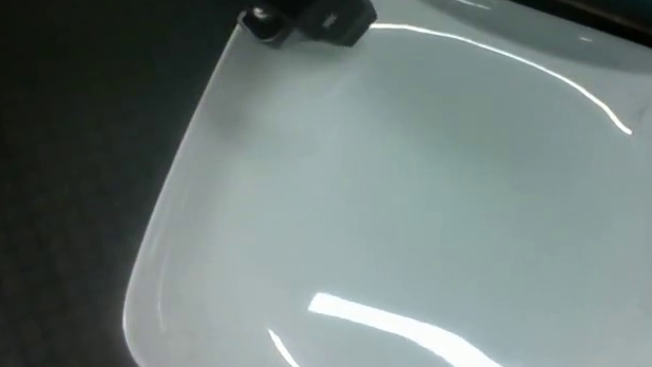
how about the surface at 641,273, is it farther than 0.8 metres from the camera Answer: no
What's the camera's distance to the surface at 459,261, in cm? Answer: 42.3 centimetres
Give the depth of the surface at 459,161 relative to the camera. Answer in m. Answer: 0.442 metres
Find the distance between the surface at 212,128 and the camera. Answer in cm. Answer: 43.5 centimetres
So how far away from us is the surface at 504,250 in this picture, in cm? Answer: 42.5 centimetres
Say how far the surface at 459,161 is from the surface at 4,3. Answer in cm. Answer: 22.4 centimetres
